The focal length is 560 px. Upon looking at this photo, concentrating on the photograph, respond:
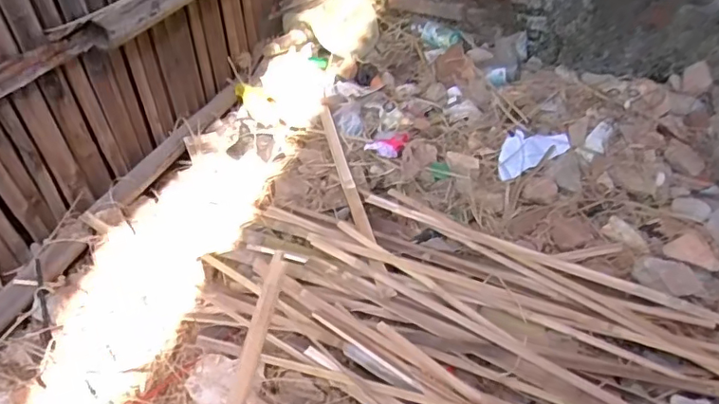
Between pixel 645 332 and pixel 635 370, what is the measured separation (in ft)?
0.218

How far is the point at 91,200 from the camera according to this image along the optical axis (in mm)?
1003

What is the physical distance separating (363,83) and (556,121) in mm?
467

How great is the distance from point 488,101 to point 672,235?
19.81 inches

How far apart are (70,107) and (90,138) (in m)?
0.070

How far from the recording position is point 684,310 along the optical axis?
0.884 meters

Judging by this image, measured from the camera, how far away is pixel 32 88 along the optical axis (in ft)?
2.842

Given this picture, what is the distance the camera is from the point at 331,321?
85.1 centimetres

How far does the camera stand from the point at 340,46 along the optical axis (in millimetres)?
1419

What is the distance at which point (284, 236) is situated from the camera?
1000mm

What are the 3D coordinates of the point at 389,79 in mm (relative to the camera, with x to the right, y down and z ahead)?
(74, -306, 1382)

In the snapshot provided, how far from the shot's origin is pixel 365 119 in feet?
4.052

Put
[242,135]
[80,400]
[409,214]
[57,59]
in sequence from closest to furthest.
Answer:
[80,400]
[57,59]
[409,214]
[242,135]

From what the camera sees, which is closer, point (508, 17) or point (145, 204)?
point (145, 204)

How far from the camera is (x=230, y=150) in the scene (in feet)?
3.917

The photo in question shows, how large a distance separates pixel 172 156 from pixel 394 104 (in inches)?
19.91

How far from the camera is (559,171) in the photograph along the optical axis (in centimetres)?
111.3

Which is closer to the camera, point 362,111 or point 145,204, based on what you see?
point 145,204

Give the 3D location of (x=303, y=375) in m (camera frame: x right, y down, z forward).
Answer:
(-0.084, 0.257, 0.823)

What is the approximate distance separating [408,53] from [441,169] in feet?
1.404

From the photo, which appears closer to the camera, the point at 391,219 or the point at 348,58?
the point at 391,219

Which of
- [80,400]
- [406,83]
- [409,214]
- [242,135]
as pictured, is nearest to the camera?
[80,400]

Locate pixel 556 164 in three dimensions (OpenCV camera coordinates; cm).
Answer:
(40.2, -7.7, 113.4)
